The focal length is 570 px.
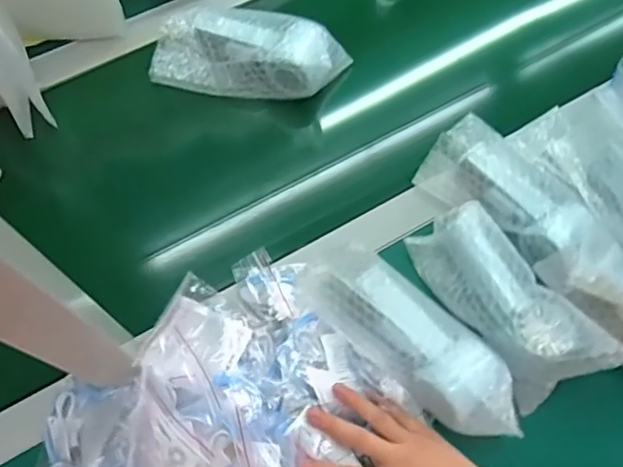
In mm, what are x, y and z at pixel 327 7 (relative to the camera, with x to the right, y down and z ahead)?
(26, -375, 963)

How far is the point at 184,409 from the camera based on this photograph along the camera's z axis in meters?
0.46

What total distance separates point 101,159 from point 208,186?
16.5 centimetres

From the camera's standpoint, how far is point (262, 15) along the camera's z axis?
61.7 cm

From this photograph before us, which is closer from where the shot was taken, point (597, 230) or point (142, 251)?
point (597, 230)

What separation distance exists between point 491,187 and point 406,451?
264 millimetres

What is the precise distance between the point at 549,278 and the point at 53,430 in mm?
453

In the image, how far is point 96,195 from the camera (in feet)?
2.68

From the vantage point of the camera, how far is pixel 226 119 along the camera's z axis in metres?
0.87

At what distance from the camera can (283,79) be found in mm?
613

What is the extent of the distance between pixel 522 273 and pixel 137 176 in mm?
573

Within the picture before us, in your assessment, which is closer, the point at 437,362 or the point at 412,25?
the point at 437,362

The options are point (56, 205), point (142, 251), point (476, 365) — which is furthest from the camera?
point (142, 251)

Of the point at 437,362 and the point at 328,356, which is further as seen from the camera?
the point at 328,356

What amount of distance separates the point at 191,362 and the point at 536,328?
0.960ft

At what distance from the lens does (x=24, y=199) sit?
0.74m

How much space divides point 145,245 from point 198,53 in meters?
0.35

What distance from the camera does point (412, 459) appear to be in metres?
0.46

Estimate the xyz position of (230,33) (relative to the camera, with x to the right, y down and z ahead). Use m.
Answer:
(-0.088, -0.215, 0.620)

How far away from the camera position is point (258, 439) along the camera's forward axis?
17.67 inches

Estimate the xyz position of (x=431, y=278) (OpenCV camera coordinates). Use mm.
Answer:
(115, 43, 549)

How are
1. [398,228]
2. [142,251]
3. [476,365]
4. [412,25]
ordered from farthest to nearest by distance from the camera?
[412,25] > [142,251] > [398,228] > [476,365]

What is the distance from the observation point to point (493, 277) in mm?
498
